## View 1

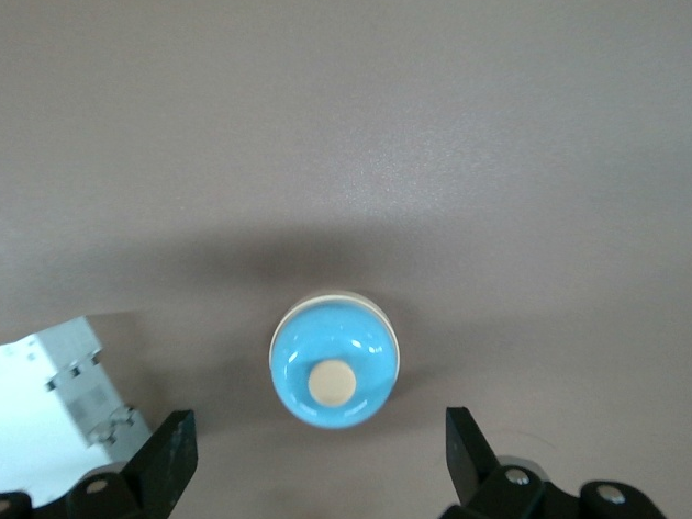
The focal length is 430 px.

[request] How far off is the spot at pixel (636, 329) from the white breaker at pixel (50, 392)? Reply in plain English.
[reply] The distance of the white breaker at pixel (50, 392) from the spot at pixel (636, 329) is about 28.2 centimeters.
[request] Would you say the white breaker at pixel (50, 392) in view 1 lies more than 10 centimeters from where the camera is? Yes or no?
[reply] Yes
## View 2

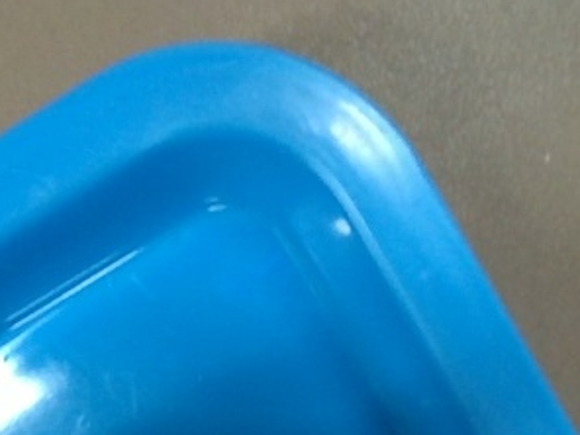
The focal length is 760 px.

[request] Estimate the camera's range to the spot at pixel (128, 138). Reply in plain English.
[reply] In this image, the depth of the spot at pixel (128, 138) is roughly 12.0 centimeters.
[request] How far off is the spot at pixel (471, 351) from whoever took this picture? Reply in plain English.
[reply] The z-distance from the camera to the spot at pixel (471, 351) is 12.0 centimeters.
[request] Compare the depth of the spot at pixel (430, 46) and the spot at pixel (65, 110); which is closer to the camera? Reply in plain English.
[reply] Depth-wise, of the spot at pixel (430, 46) and the spot at pixel (65, 110), the nearer is the spot at pixel (65, 110).
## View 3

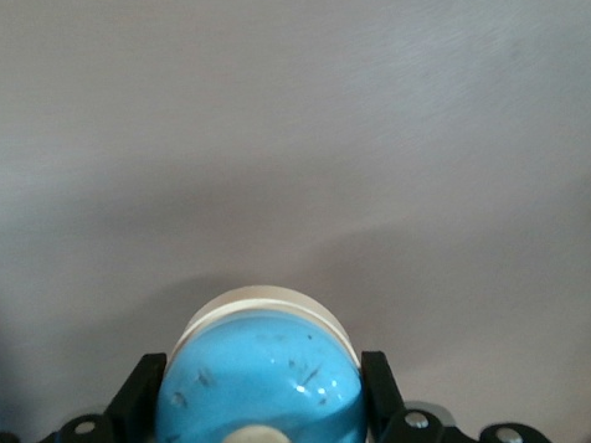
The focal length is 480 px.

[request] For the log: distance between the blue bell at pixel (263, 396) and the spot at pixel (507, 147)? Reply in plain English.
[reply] The distance separating the blue bell at pixel (263, 396) and the spot at pixel (507, 147) is roughly 14.9 centimeters.
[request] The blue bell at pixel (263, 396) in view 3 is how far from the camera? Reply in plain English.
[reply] From where the picture was taken, the blue bell at pixel (263, 396) in view 3 is about 11.6 centimeters away.
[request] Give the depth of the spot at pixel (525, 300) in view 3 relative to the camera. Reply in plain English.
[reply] In camera coordinates, the spot at pixel (525, 300) in view 3 has a depth of 21.2 centimeters.
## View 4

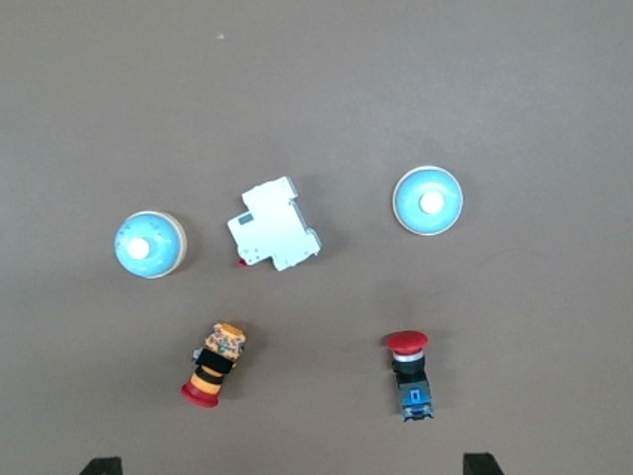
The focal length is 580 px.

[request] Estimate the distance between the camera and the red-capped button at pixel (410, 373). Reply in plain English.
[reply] From the lens, the red-capped button at pixel (410, 373) is about 52.5 centimeters away.
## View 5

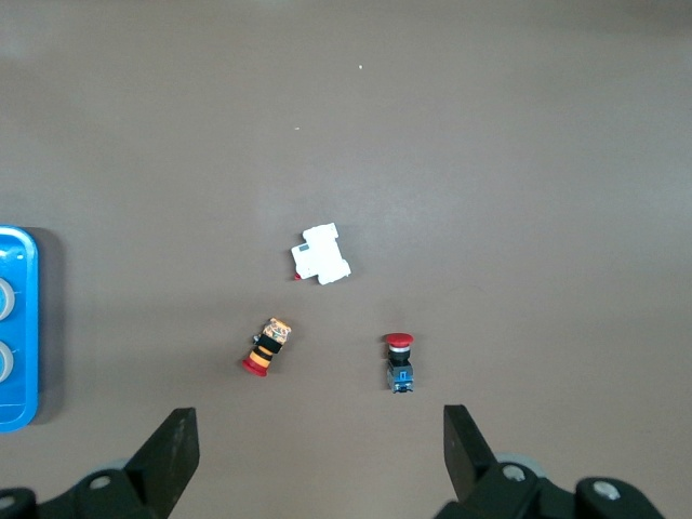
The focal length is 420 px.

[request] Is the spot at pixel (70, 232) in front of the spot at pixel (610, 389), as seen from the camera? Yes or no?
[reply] Yes
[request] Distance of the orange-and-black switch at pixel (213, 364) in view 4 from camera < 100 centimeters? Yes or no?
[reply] Yes
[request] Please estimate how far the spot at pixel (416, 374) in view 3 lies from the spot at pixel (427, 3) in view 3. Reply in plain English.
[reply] The Euclidean distance from the spot at pixel (416, 374) in view 3 to the spot at pixel (427, 3) in view 3 measures 16.0 centimeters.
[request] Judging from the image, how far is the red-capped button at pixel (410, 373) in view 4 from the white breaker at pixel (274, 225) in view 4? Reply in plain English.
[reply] Going straight from the red-capped button at pixel (410, 373) in view 4 to the white breaker at pixel (274, 225) in view 4 covers 18.3 centimeters.
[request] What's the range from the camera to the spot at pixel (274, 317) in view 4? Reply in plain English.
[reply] From the lens, the spot at pixel (274, 317) in view 4 is about 55.9 centimeters away.
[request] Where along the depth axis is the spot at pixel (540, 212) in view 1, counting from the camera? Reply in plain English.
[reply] Relative to the camera, the spot at pixel (540, 212) in view 1 sits at a depth of 21.0 centimeters.
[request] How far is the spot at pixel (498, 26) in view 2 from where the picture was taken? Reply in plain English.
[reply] The depth of the spot at pixel (498, 26) in view 2 is 15.1 centimeters.
